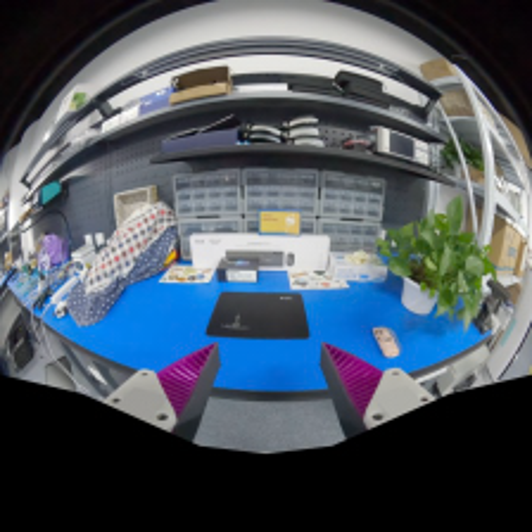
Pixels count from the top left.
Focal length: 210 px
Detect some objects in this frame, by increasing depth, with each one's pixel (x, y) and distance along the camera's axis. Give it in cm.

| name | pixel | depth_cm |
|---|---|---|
| black mouse pad | [236, 314] | 56.3 |
| checkered cloth | [136, 233] | 70.3 |
| small black box | [229, 269] | 71.6 |
| yellow box | [269, 222] | 73.3 |
| clear plastic drawer cabinet | [343, 195] | 74.1 |
| clear plastic drawer cabinet | [264, 188] | 74.5 |
| clear plastic drawer cabinet | [207, 193] | 76.4 |
| white keyboard box | [281, 252] | 78.0 |

